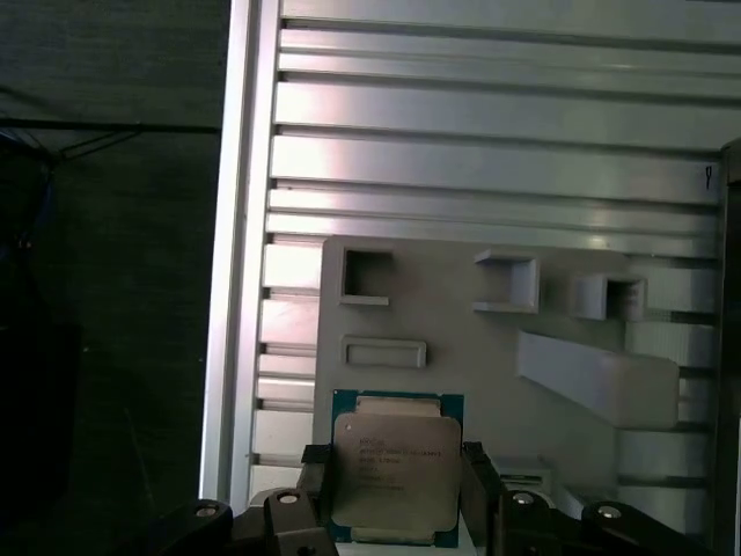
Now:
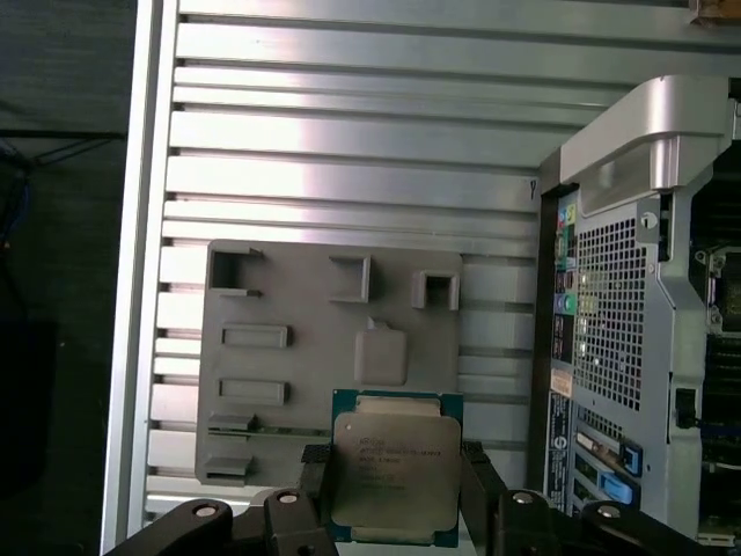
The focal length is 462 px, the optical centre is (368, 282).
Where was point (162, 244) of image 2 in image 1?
[265, 242]
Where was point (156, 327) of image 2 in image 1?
[259, 341]
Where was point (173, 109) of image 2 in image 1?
[277, 79]
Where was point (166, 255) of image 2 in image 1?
[270, 254]
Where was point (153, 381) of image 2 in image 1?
[255, 406]
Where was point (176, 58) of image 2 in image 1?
[282, 19]
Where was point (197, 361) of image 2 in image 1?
[310, 384]
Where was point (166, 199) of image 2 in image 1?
[269, 187]
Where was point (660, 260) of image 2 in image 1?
out of view
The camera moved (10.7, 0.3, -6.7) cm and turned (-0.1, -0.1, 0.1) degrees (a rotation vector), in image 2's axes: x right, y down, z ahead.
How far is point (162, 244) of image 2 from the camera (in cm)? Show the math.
Match in image 1: (265, 242)
Lens distortion: small
With the camera's turn undone = (265, 242) rotated by (0.1, 0.1, -0.1) degrees = (266, 241)
Disparity in x = 266 - 162 = 104 px
Pixels from centre = 266 - 368 = -102 px
Depth = (focal length * move right - pixels from centre * move ahead) / disparity = (462 * 10.7 - (-102) * (-6.7)) / 104 = (4943.4 - 683.4) / 104 = 4260 / 104 = 41.0 cm
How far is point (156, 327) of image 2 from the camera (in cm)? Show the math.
Match in image 1: (259, 341)
Lens distortion: small
With the camera's turn undone = (259, 341) rotated by (0.1, 0.1, -0.1) degrees = (260, 340)
Disparity in x = 260 - 156 = 104 px
Pixels from centre = 260 - 368 = -108 px
Depth = (focal length * move right - pixels from centre * move ahead) / disparity = (462 * 10.7 - (-108) * (-6.7)) / 104 = (4943.4 - 723.6) / 104 = 4219.8 / 104 = 40.6 cm
